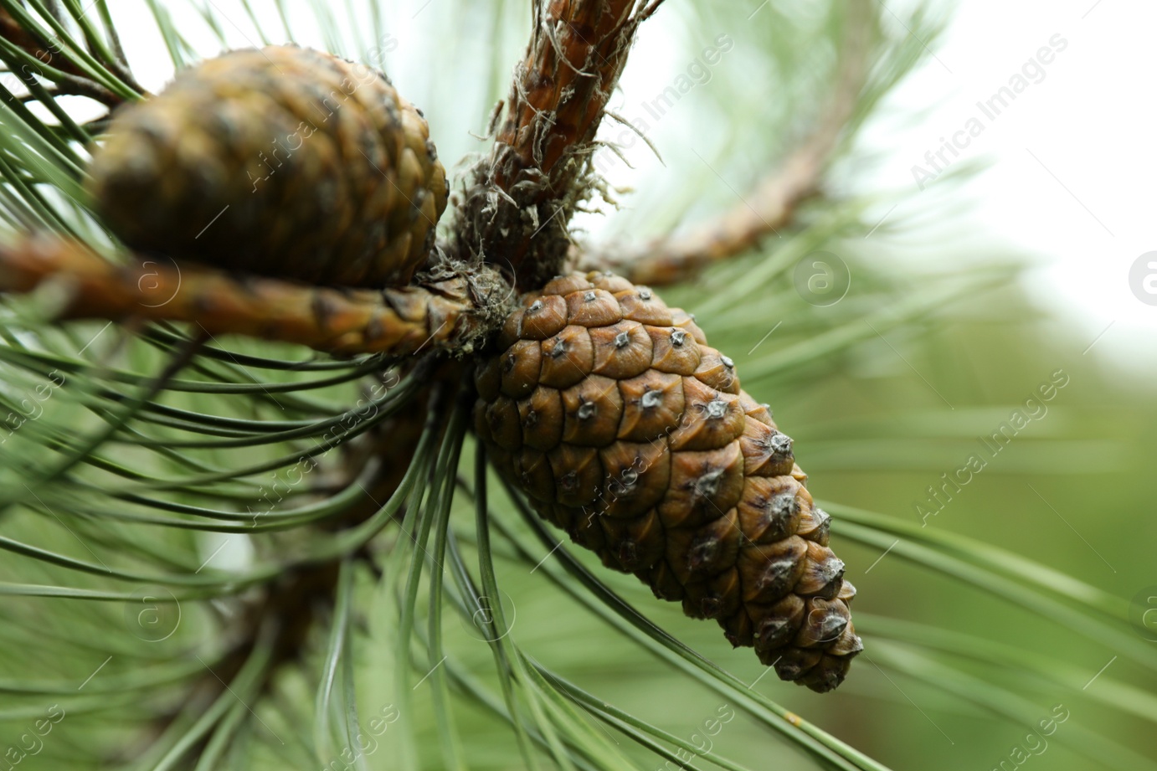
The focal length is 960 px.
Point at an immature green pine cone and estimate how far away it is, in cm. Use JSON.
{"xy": [667, 470], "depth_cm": 11.0}
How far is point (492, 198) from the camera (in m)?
0.115
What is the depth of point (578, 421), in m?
0.110
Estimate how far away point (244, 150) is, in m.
0.081
